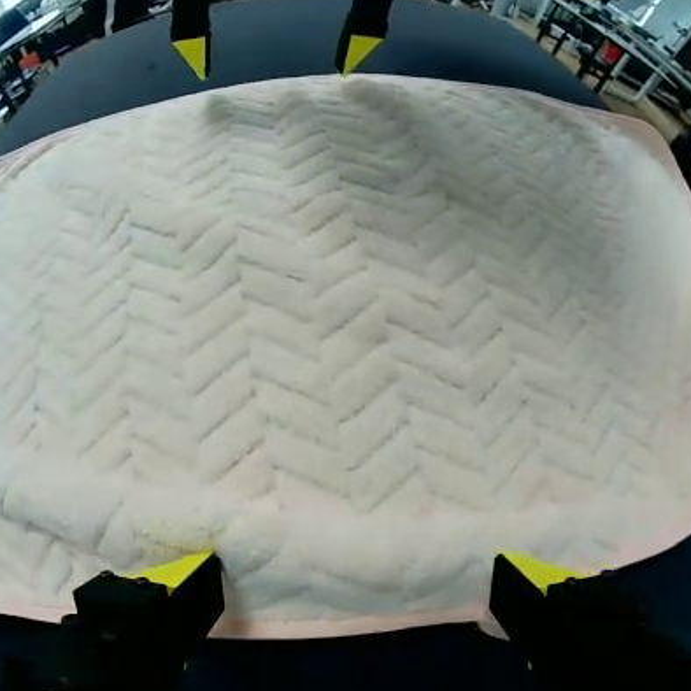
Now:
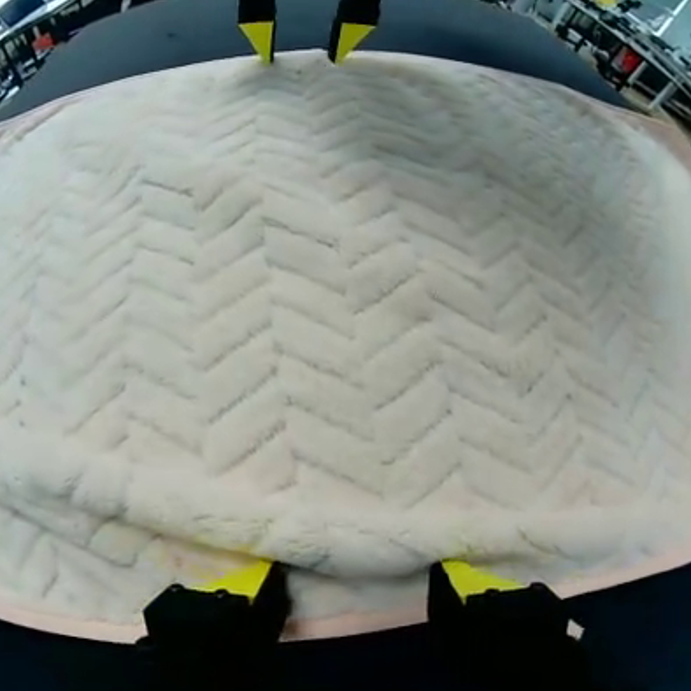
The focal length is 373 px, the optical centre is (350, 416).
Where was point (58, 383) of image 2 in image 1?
[69, 409]
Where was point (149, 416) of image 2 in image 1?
[149, 436]
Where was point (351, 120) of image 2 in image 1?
[319, 152]
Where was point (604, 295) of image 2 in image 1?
[563, 302]
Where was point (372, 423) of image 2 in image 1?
[337, 435]
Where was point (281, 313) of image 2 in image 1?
[257, 342]
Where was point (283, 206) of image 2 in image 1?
[256, 243]
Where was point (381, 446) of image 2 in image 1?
[346, 455]
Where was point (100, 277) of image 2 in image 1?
[100, 315]
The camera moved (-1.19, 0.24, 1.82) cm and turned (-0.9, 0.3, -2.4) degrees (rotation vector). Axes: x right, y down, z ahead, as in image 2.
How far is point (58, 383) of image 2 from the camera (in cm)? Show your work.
In image 1: (69, 409)
Lens distortion: too large to triangulate
Depth ≈ 10.0 cm
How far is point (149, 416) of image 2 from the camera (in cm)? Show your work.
In image 1: (149, 436)
Lens distortion: too large to triangulate
Depth ≈ 10.2 cm
